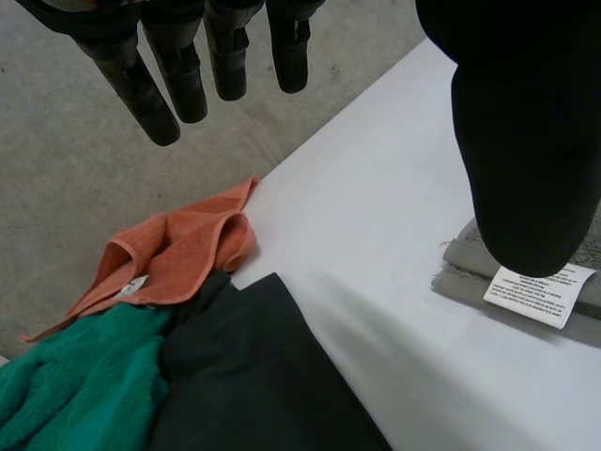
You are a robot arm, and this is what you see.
[request] Measure how far the dark cloth @ (262,375) and the surface at (111,98) are from each other.
[reply] approximately 529 mm
[request] How far is the dark cloth @ (262,375) from me, looking through this camera?
[reply] approximately 294 mm
[request] Is the surface at (408,36) nearer to the camera than the surface at (116,318), or the other way round?
[reply] the surface at (116,318)
[request] Does the surface at (14,228) or the surface at (240,253) sit farther from the camera?
[reply] the surface at (14,228)
